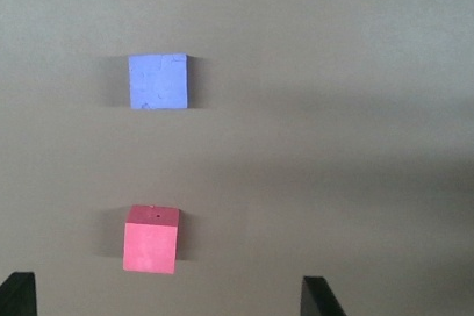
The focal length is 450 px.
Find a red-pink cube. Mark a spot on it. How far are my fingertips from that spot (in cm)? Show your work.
Where the fingertips would meet: at (169, 301), depth ≈ 16.4 cm
Red-pink cube: at (150, 239), depth ≈ 51.9 cm
Forward = object depth − fingertip depth = 51.9 − 16.4 = 35.5 cm
Right of the fingertips ≈ -4.4 cm
Down from the fingertips ≈ 6.3 cm
Straight-line distance = √(forward² + right² + down²) = √(35.5² + (-4.4)² + 6.3²) = 36.3 cm
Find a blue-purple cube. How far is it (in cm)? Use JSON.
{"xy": [157, 80], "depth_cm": 48.6}
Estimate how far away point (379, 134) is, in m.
0.559
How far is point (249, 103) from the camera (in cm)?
55.2
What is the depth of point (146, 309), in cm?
59.9
